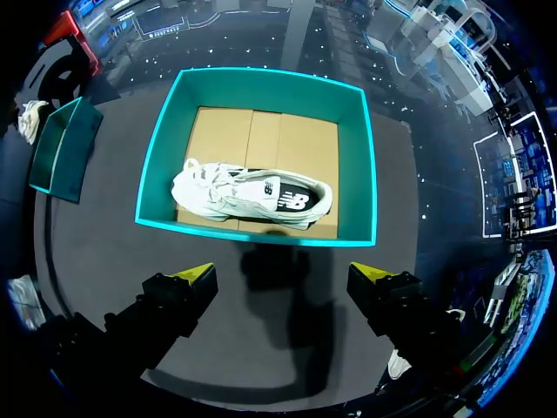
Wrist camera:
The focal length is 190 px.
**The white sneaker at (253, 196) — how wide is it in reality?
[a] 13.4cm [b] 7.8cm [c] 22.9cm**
[b] 7.8cm

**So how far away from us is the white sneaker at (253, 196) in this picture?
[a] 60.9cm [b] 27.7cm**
[b] 27.7cm

